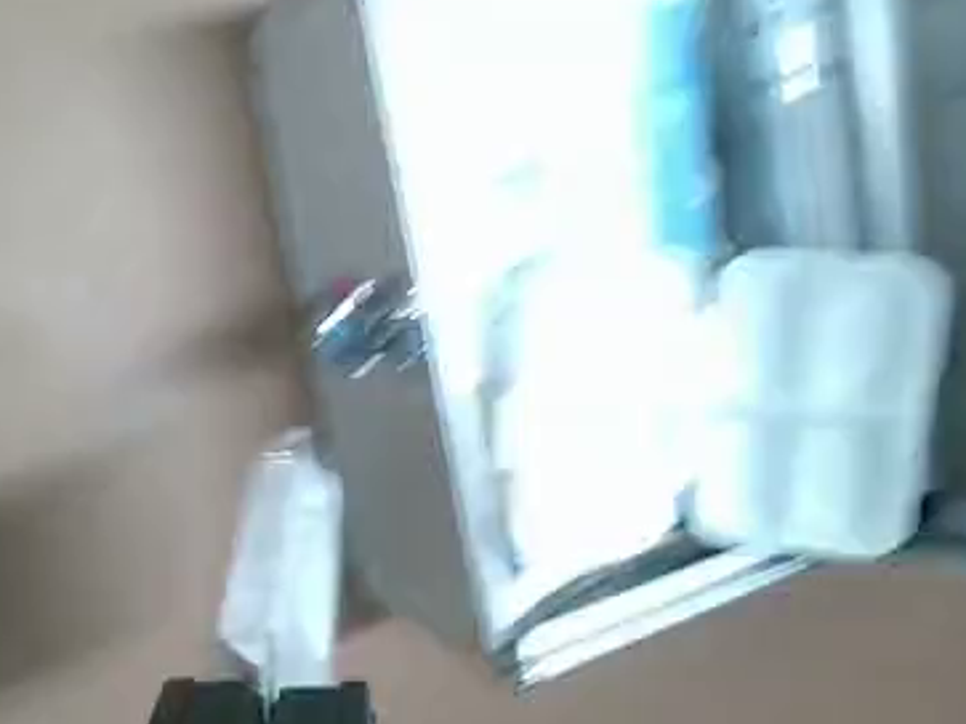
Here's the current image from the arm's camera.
The longest visible dimension of the lumpy white triangular bandage is 4.4 inches.
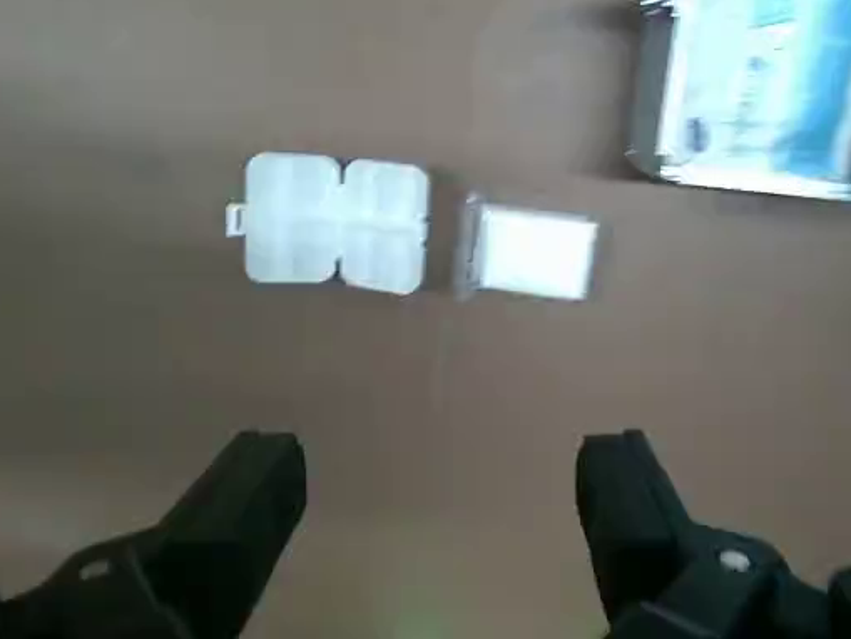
The longest visible dimension of the medicine box is 6.7 inches.
